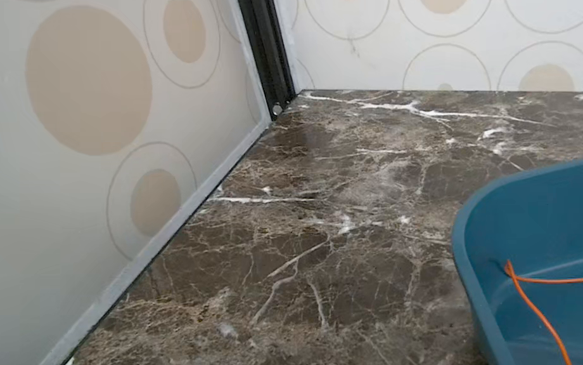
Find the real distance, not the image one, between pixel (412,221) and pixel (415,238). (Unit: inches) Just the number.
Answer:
0.7
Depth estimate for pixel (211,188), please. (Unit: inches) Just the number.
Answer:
18.3
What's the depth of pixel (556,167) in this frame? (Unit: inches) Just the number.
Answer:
7.9
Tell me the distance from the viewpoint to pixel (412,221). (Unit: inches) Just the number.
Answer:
11.6
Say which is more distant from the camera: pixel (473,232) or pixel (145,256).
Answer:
pixel (145,256)
